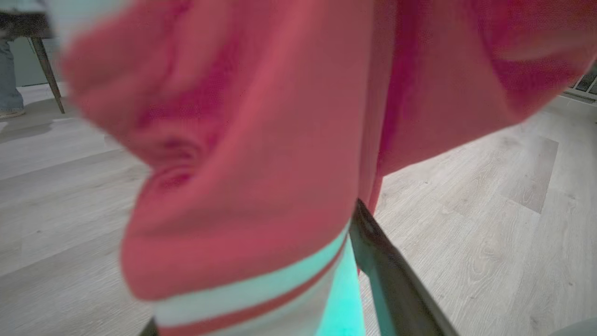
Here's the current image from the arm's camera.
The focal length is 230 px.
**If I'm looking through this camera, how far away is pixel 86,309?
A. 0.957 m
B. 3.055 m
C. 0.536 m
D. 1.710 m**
C

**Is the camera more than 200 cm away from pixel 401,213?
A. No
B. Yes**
A

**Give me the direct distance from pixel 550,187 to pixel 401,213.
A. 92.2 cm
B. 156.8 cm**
A

